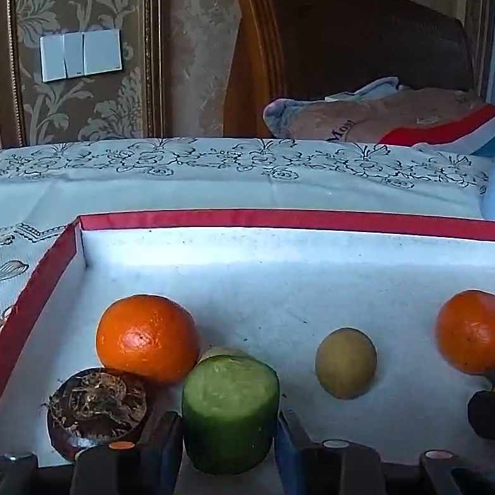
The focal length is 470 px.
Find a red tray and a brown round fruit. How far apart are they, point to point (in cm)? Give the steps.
Red tray: pixel (296, 220), depth ≈ 28.5 cm
Brown round fruit: pixel (345, 364), depth ≈ 19.3 cm
Offset across the image ≈ 7.8 cm
Depth offset = 28.5 - 19.3 = 9.2 cm
Distance = √(offset across the image² + depth offset²) = √(7.8² + 9.2²) = 12.1 cm
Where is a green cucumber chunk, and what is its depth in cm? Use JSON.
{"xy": [230, 420], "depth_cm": 14.1}
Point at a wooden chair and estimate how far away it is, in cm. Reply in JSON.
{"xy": [334, 48], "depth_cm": 121.5}
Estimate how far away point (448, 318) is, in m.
0.210
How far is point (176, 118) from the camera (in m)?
1.076
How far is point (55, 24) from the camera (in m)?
0.717
